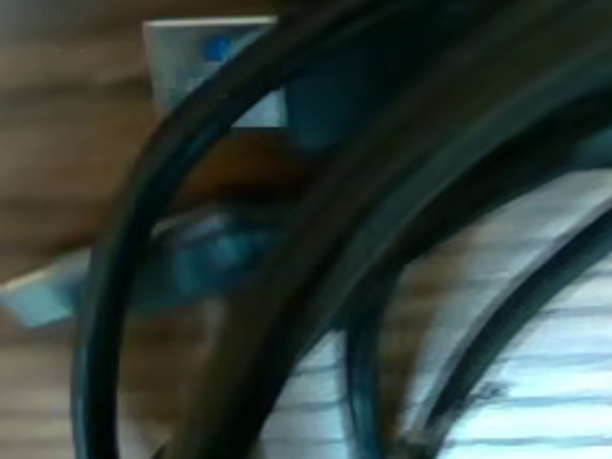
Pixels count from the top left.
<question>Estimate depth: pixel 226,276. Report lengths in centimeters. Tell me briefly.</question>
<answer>Along the camera's viewing axis, pixel 226,276 is 9.3 cm out.</answer>
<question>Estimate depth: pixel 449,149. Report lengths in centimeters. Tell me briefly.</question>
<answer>Along the camera's viewing axis, pixel 449,149 is 7.7 cm out.</answer>
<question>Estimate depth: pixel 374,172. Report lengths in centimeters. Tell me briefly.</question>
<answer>Along the camera's viewing axis, pixel 374,172 is 7.9 cm out.</answer>
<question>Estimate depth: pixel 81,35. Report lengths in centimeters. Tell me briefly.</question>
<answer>Along the camera's viewing axis, pixel 81,35 is 8.7 cm out.</answer>
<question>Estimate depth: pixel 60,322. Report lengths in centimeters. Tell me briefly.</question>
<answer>Along the camera's viewing axis, pixel 60,322 is 10.0 cm out.</answer>
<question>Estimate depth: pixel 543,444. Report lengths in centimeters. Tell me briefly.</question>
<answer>Along the camera's viewing axis, pixel 543,444 is 10.6 cm out.</answer>
